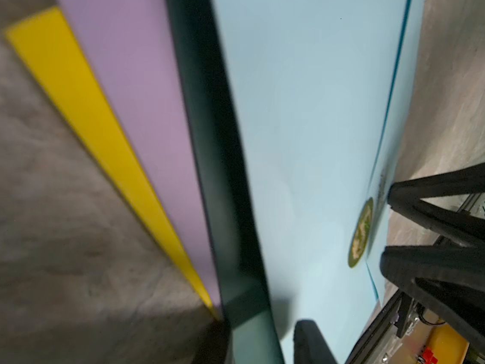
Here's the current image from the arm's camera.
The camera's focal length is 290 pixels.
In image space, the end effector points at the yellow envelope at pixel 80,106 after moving up.
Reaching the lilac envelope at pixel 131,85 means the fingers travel 2.4 cm left, 7.7 cm up and 0.9 cm back.
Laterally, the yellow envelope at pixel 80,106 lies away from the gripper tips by 3.1 cm left.
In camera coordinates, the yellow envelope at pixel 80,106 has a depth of 4.9 cm.
